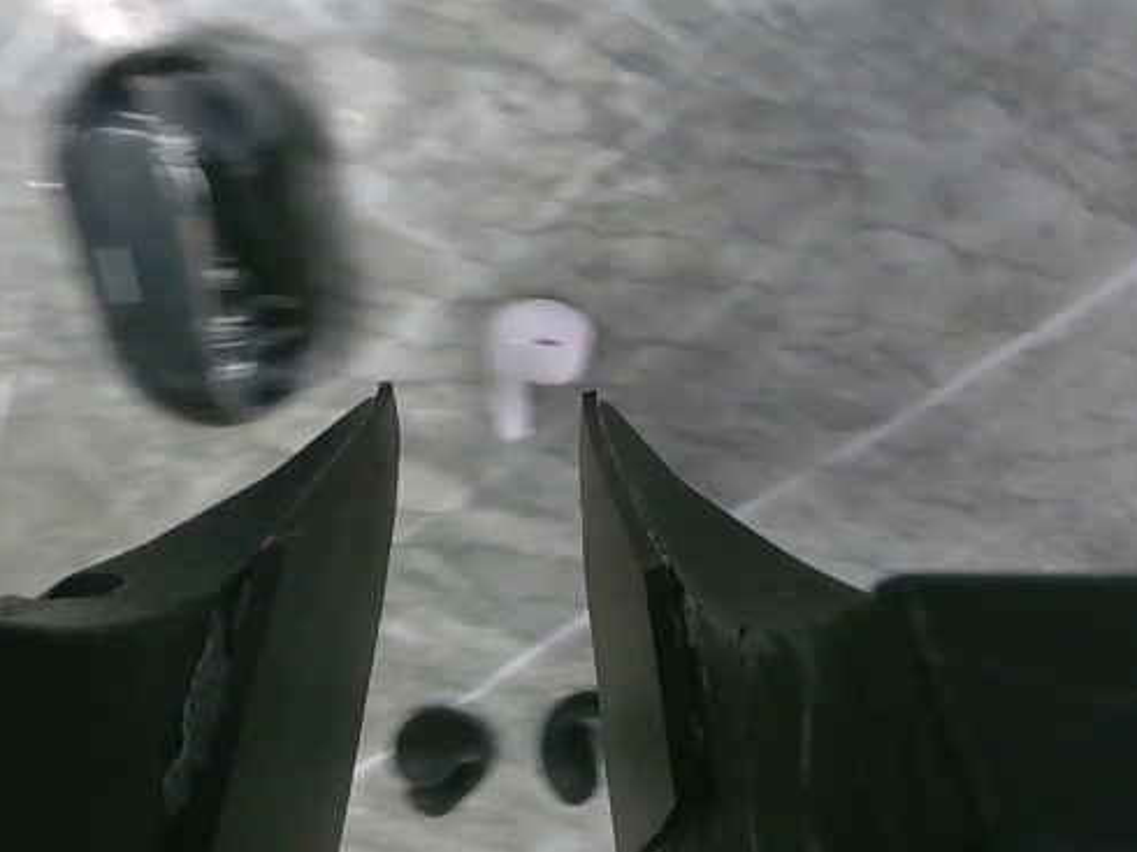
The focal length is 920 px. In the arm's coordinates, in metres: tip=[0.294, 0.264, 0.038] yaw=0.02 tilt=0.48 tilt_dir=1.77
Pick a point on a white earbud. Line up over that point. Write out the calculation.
White earbud: at (537, 342)
Going straight down, the gripper lands at: (503, 348)
Error right in the picture ≈ 0.007 m
Error up in the picture ≈ 0.002 m
Picture right, in the arm's axes = (cos(yaw), sin(yaw)) = (cos(0.02), sin(0.02)) = (1.000, 0.020)
Picture up, in the arm's axes = (-sin(yaw), cos(yaw)) = (-0.020, 1.000)
Move = error right · picture right + error up · picture up = 0.007 · (1.000, 0.020) + 0.002 · (-0.020, 1.000) = (0.007, 0.002) m
New position = tip + move = (0.294, 0.264) + (0.007, 0.002) = (0.301, 0.266) m
Distance to move = √(0.007² + 0.002²) = 0.007 m
Lined up before moving (within 0.02 m)? 0.007 < 0.02, so yes
